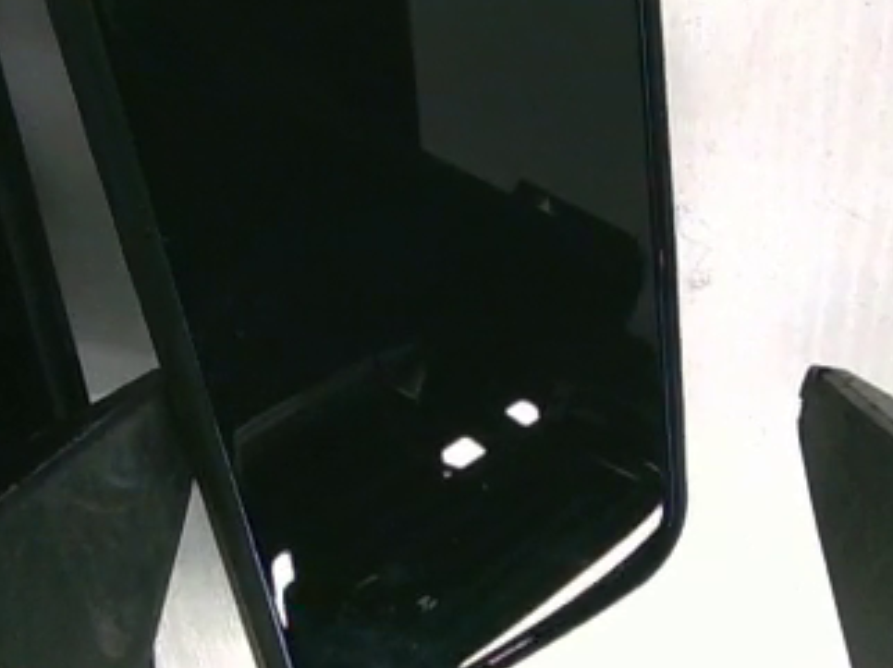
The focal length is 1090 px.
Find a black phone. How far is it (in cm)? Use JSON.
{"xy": [367, 112], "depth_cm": 13.7}
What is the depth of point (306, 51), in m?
0.130
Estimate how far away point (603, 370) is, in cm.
16.9
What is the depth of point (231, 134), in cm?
13.0
